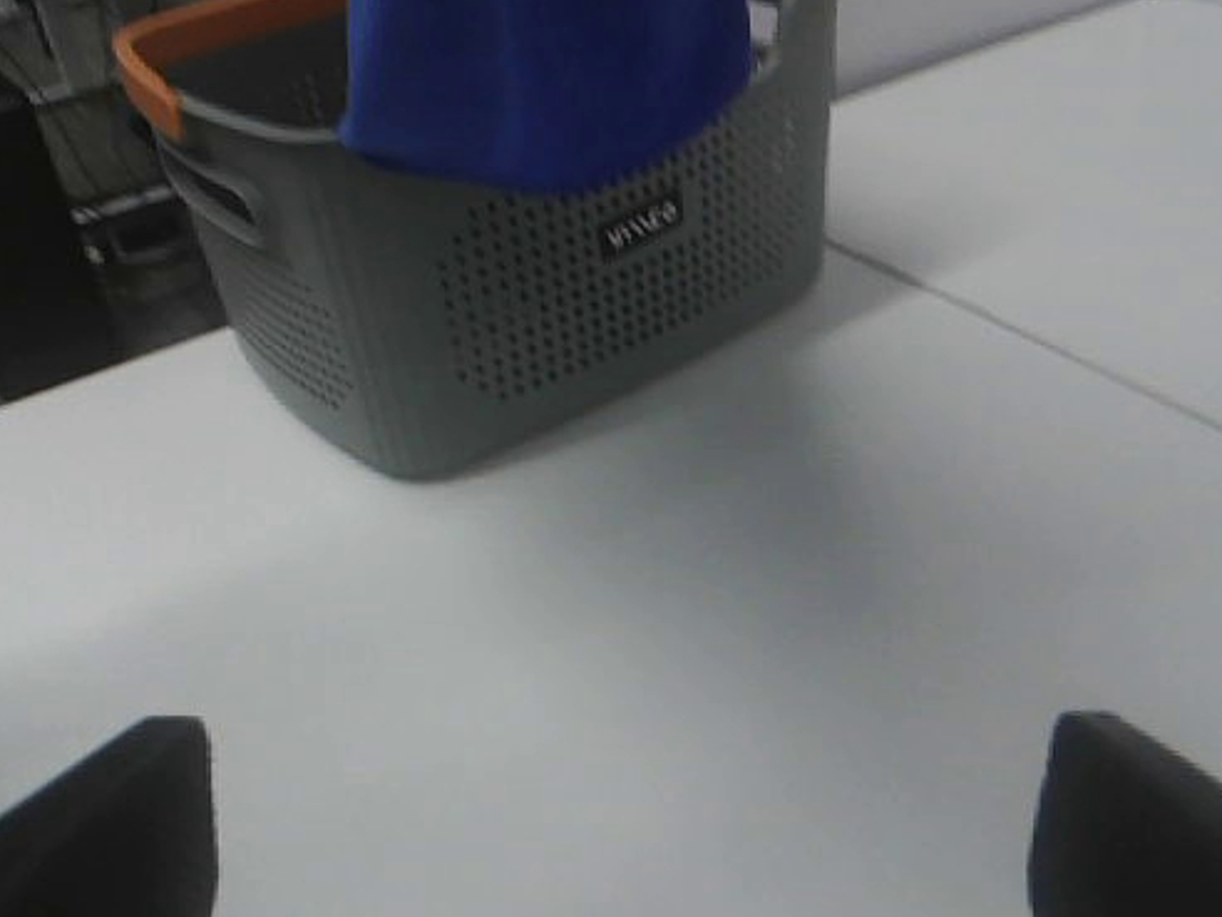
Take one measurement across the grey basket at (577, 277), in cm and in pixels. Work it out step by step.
True size ≈ 34.7 cm
Opposite edges: (200, 243), (825, 180)
Apparent size = √((825 - 200)² + (243 - 180)²) = 628 px
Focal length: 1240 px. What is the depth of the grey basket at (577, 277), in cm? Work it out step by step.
Depth = focal length · true size / apparent size = 1240 · 34.7 / 628 = 68.5 cm
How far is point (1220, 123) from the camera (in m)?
0.91
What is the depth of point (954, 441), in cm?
63.5
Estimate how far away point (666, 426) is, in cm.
66.9
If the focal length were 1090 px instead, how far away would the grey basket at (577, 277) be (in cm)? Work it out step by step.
Depth = focal length · true size / apparent size = 1090 · 34.7 / 628 = 60.2 cm
